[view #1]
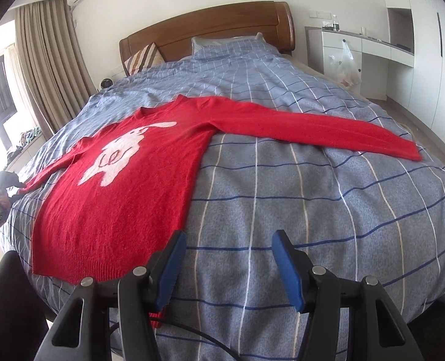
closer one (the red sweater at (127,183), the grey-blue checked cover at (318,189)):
grey-blue checked cover
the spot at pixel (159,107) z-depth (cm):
48.2
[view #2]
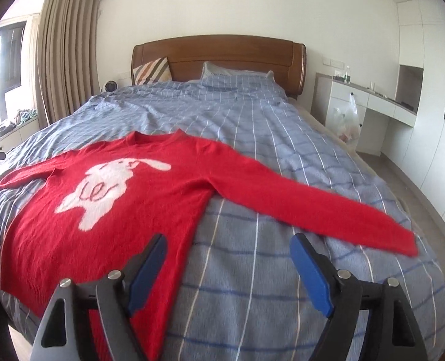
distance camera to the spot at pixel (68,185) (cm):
26.6
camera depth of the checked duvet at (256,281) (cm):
16.0
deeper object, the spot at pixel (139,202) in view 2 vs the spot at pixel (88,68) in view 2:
spot at pixel (88,68) in view 2
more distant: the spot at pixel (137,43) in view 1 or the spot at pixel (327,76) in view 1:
spot at pixel (137,43) in view 1
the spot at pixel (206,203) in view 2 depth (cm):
25.1
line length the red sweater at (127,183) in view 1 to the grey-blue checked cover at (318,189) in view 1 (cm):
23.3
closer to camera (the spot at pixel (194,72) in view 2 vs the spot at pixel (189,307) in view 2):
spot at pixel (189,307) in view 2
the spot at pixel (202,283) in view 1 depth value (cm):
14.6
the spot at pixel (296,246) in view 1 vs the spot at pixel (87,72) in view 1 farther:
spot at pixel (87,72) in view 1
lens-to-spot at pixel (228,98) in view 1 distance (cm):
43.0
